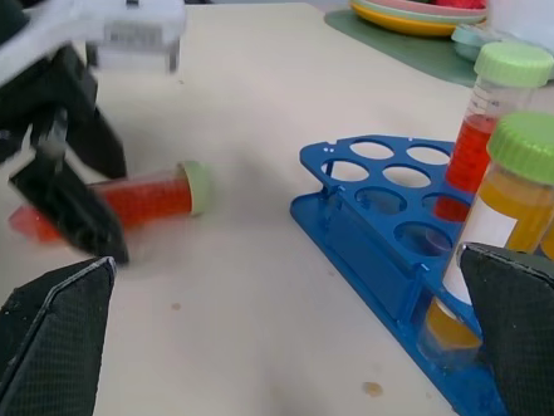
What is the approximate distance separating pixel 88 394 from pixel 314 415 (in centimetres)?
14.9

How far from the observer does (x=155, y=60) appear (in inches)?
9.28

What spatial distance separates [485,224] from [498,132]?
0.112ft

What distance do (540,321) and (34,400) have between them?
73 millimetres

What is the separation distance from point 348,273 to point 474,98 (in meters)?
0.112

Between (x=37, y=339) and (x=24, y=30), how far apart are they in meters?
0.192

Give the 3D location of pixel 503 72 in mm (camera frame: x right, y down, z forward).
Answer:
(108, -65, 251)

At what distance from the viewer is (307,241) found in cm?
30.9

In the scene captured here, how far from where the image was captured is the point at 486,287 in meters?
0.093

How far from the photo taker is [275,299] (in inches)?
10.40

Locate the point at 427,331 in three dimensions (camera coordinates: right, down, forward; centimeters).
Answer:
(6.9, 5.7, 23.1)

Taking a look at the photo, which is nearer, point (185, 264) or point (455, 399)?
point (455, 399)

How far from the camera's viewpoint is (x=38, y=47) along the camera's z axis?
0.689 feet

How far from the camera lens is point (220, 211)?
321 millimetres

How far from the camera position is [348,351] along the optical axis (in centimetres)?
24.1

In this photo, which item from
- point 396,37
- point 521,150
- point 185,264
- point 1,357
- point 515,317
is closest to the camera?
point 1,357

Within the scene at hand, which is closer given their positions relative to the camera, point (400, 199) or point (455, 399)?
point (455, 399)

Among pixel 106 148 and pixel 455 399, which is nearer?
pixel 455 399

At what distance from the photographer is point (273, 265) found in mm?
287

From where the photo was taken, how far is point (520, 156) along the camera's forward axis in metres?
0.174

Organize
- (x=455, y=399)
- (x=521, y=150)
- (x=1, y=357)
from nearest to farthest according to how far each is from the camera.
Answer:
(x=1, y=357) < (x=521, y=150) < (x=455, y=399)

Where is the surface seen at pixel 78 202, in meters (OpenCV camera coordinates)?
(-0.093, -0.003, 0.228)

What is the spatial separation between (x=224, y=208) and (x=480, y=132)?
0.156m
